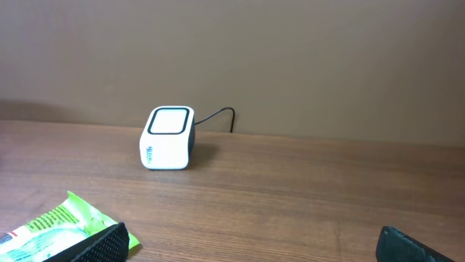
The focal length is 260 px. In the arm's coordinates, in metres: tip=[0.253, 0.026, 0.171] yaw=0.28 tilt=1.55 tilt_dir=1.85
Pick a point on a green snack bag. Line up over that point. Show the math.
Green snack bag: at (52, 232)
Spot straight below the gripper: below the picture
Offset right in the picture ~ -0.218 m
Offset up in the picture ~ 0.138 m
Picture right, in the arm's axes = (cos(yaw), sin(yaw)) = (cos(0.28), sin(0.28)) = (0.961, 0.276)
Picture up, in the arm's axes = (-sin(yaw), cos(yaw)) = (-0.276, 0.961)
Move = offset right * picture right + offset up * picture up = -0.218 * (0.961, 0.276) + 0.138 * (-0.276, 0.961) = (-0.248, 0.072) m
New position = tip + move = (0.253, 0.026) + (-0.248, 0.072) = (0.005, 0.098) m
Distance to move = sqrt((-0.248)**2 + 0.072**2) = 0.258 m
Lined up already (within 0.02 m)? 0.258 >= 0.02, so no
